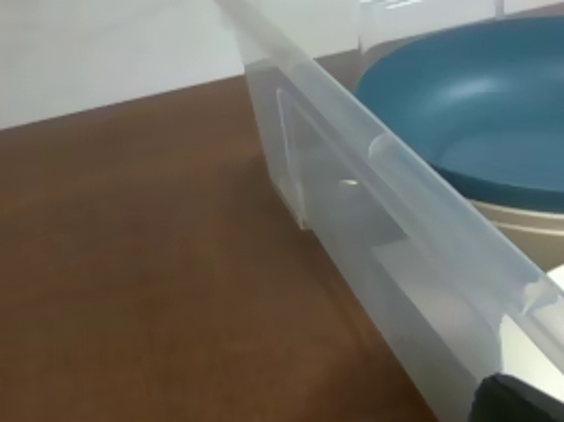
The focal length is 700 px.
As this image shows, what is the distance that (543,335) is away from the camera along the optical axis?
16.8 cm

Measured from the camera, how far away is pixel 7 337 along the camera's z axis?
0.370m

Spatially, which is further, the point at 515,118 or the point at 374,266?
the point at 515,118

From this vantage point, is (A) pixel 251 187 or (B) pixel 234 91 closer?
(A) pixel 251 187

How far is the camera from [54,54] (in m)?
0.579

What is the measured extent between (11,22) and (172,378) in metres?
0.369

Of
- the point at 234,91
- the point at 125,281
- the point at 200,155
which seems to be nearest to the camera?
the point at 125,281

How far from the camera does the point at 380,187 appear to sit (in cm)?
23.2

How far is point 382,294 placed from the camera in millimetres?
360

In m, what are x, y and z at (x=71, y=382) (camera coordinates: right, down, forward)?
(-0.105, 0.086, 0.340)

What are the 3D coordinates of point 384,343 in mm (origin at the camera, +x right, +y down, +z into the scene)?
(46, 62, 348)

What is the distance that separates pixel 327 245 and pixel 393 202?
0.604 feet

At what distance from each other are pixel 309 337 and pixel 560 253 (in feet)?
0.385

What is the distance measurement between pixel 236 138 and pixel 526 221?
0.880ft

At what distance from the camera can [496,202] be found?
1.026 feet

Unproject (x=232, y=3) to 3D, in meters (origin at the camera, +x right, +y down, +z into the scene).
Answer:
(-0.028, -0.117, 0.390)

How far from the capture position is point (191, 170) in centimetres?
50.2

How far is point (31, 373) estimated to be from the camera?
1.135 ft

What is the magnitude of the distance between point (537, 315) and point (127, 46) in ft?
1.621

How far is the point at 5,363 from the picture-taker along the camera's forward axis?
0.353m

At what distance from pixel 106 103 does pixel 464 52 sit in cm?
31.2

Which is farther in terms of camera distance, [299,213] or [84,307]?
[299,213]

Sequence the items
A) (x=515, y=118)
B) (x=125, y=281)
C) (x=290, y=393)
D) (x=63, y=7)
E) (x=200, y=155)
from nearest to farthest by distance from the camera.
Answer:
(x=290, y=393) → (x=125, y=281) → (x=515, y=118) → (x=200, y=155) → (x=63, y=7)
